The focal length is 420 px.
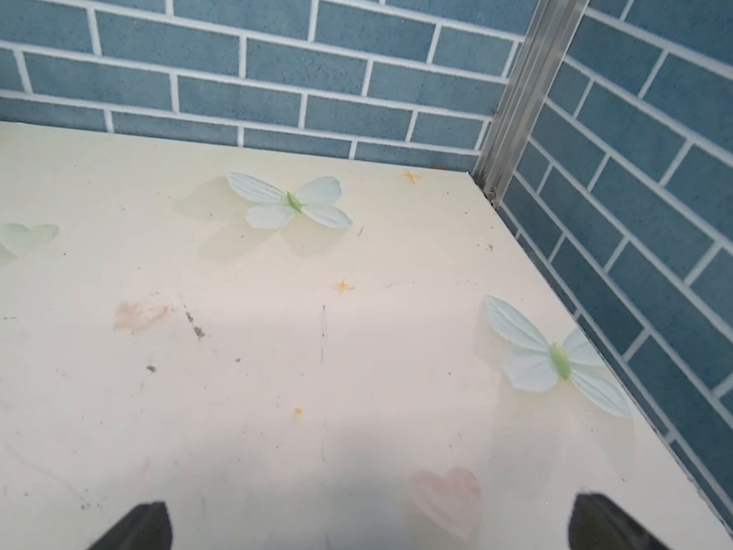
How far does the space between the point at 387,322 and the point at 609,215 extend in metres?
0.242

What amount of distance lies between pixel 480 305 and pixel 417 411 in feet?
0.382

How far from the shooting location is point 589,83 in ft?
1.352

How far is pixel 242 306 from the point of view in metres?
0.274

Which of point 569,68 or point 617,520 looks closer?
point 617,520

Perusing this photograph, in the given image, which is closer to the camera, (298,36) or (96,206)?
(96,206)

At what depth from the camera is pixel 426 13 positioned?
0.414 m

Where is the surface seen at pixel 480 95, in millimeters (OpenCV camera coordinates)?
(128, -190, 481)

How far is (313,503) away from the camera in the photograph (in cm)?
19.8

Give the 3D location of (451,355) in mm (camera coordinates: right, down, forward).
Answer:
(57, 51, 289)

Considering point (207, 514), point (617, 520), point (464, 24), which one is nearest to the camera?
point (617, 520)

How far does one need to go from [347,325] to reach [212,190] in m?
0.172

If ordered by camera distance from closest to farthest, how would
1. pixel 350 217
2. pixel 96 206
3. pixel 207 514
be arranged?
1. pixel 207 514
2. pixel 96 206
3. pixel 350 217

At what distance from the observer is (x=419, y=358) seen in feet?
0.920

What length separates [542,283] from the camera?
37.7 cm

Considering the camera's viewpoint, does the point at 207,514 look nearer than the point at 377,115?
Yes

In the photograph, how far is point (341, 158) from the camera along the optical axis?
0.487 meters

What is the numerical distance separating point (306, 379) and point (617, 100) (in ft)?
1.170

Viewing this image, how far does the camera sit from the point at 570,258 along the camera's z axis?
0.436 metres

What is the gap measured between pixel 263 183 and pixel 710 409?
0.386 metres

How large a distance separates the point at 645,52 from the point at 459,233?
0.204 meters

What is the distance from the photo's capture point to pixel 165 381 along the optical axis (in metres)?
0.223

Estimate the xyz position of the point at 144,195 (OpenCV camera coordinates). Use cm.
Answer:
(-17.9, -6.0, 33.3)
